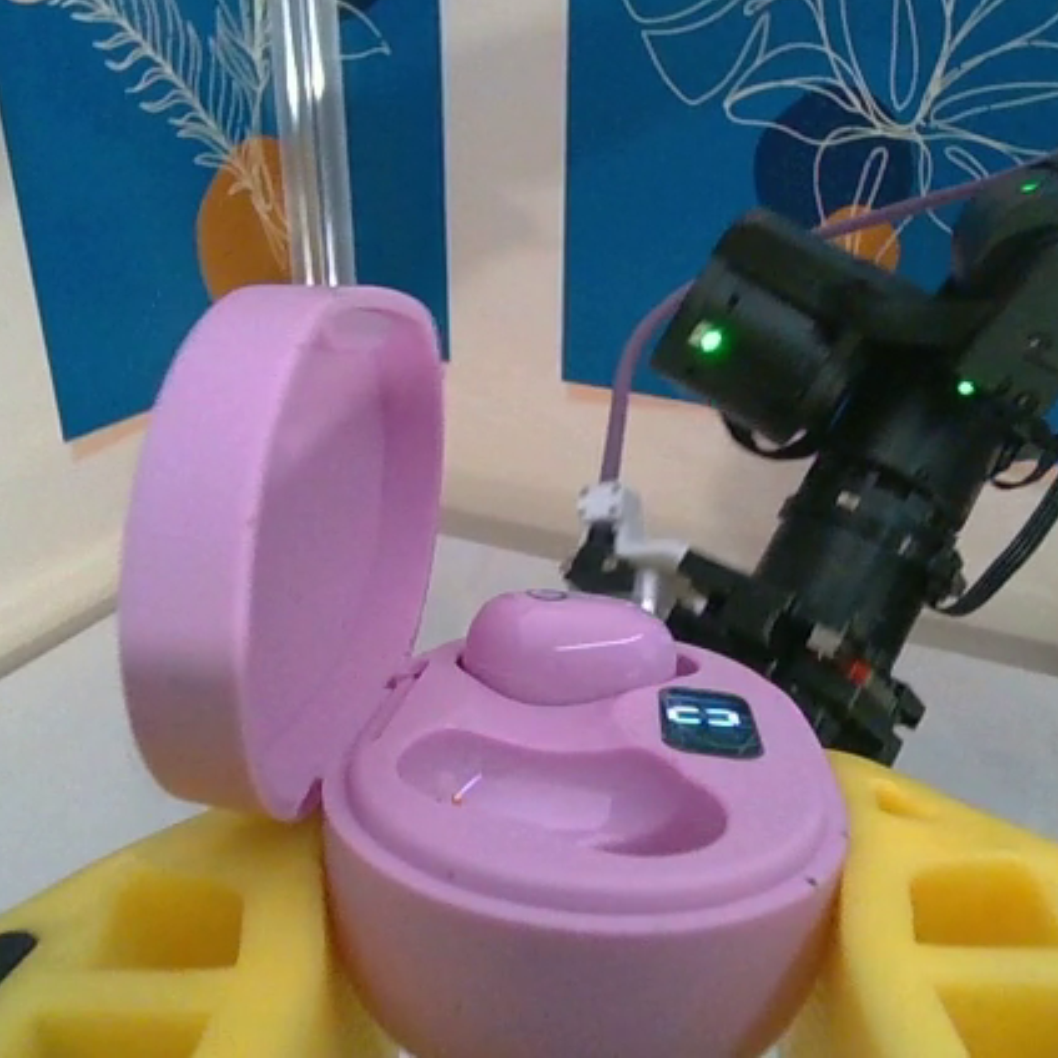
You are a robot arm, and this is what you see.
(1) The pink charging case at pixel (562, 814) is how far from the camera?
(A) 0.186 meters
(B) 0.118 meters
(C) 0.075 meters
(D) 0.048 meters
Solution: (C) 0.075 meters
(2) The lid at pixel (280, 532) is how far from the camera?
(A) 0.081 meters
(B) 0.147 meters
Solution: (A) 0.081 meters
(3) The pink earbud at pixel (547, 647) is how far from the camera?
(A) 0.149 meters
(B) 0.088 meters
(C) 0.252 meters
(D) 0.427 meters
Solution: (B) 0.088 meters
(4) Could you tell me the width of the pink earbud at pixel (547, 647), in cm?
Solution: 1.0 centimeters.
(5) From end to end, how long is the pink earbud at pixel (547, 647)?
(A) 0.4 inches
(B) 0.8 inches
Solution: (B) 0.8 inches
